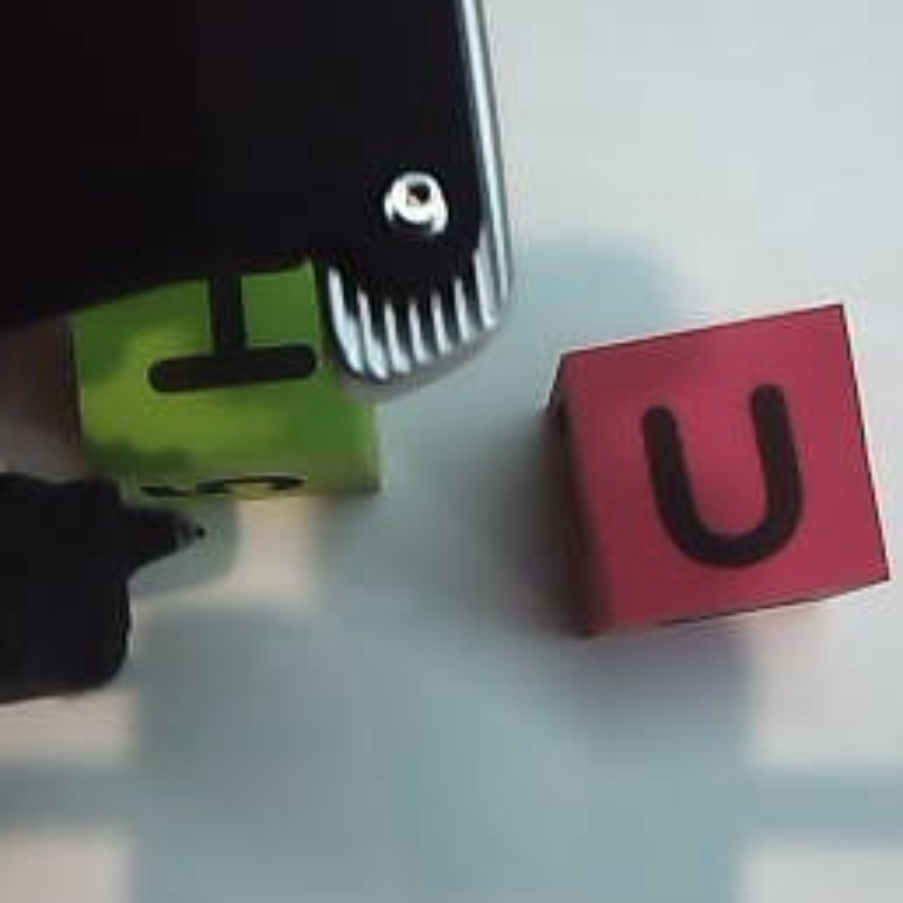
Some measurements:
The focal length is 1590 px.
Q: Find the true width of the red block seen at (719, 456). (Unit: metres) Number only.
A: 0.052
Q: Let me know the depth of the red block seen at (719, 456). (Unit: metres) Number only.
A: 0.283
